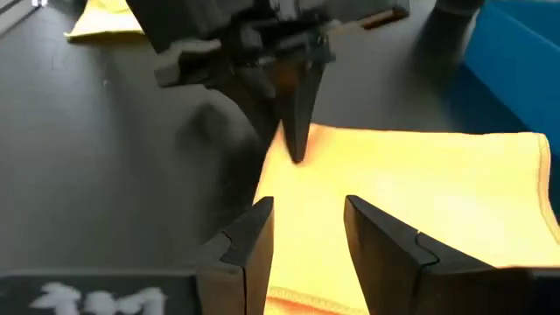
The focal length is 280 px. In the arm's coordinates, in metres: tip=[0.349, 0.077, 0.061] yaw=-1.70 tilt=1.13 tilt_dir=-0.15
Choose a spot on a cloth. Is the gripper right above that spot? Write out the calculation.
Cloth: pixel (420, 183)
Spot straight below the gripper: (297, 273)
Gap right in the picture ≈ 0.090 m
Gap up in the picture ≈ 0.065 m
Picture right, in the arm's axes = (cos(yaw), sin(yaw)) = (cos(-1.70), sin(-1.70)) = (-0.129, -0.992)
Picture up, in the arm's axes = (-sin(yaw), cos(yaw)) = (0.992, -0.129)
Move = gap right × picture right + gap up × picture up = 0.090 × (-0.129, -0.992) + 0.065 × (0.992, -0.129) = (0.053, -0.098) m
Goal = tip + move = (0.349, 0.077) + (0.053, -0.098) = (0.402, -0.021) m
Distance to move = √(0.053² + (-0.098)²) = 0.111 m
Lined up (within 0.02 m)? 0.111 ≥ 0.02, so no
